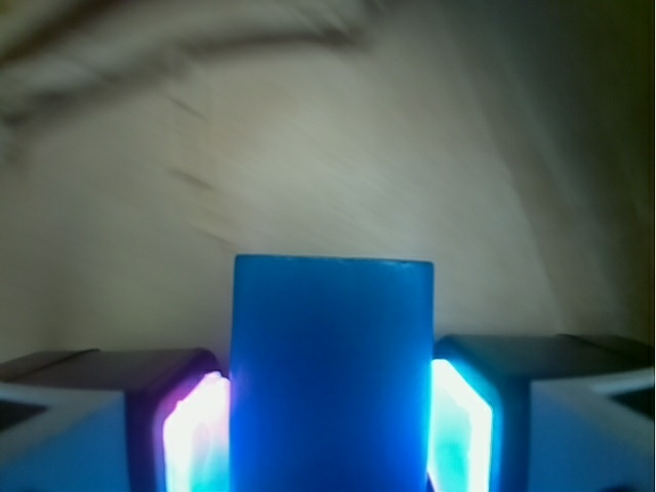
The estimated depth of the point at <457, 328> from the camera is 7.7 cm.
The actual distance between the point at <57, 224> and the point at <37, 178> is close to 1.3 cm.
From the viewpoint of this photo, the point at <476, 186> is 7.7 cm away.
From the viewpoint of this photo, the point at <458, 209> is 7.8 cm away.
